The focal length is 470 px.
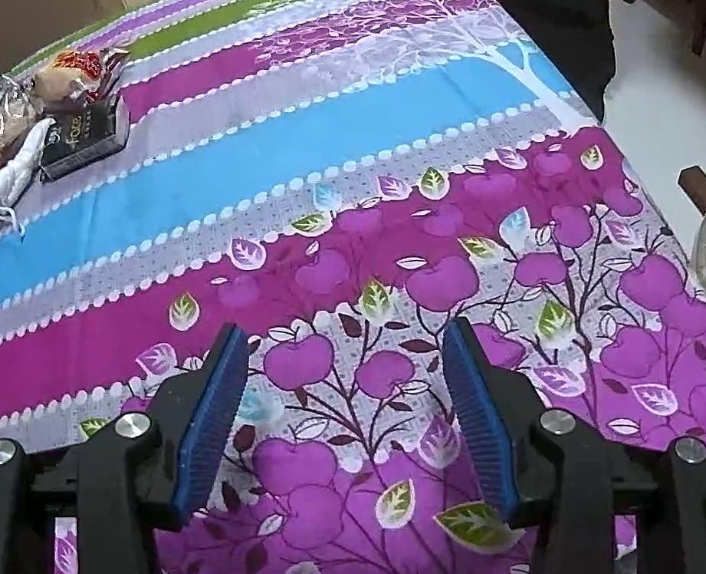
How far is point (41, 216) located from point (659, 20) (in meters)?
1.773

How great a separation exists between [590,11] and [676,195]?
599mm

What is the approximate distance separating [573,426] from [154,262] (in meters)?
0.187

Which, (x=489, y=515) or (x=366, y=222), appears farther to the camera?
(x=366, y=222)

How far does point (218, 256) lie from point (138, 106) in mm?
179

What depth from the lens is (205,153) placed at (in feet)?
0.803

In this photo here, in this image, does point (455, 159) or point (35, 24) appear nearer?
point (455, 159)

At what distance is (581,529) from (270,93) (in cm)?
27.5

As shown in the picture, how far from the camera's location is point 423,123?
22.7 cm

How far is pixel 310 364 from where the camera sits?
0.165 meters

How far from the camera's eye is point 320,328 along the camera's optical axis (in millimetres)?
173

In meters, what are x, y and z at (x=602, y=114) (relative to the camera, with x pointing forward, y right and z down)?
(0.938, 0.593, -0.385)

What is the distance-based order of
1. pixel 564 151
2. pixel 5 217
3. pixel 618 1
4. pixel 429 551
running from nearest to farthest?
pixel 429 551 < pixel 564 151 < pixel 5 217 < pixel 618 1

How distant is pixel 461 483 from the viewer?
5.25 inches

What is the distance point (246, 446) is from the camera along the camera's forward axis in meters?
0.151

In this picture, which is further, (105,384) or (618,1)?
(618,1)

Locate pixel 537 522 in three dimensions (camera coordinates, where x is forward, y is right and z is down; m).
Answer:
(0.069, 0.031, 0.041)

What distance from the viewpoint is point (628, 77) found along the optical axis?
1015 mm

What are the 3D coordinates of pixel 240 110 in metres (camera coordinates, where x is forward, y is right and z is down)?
(0.263, -0.068, -0.105)

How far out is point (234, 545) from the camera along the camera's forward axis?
132 millimetres

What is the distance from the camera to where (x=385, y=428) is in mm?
148

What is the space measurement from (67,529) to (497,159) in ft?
0.786

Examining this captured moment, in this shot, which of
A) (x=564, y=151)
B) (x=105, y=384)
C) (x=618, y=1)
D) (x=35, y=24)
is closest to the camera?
(x=105, y=384)
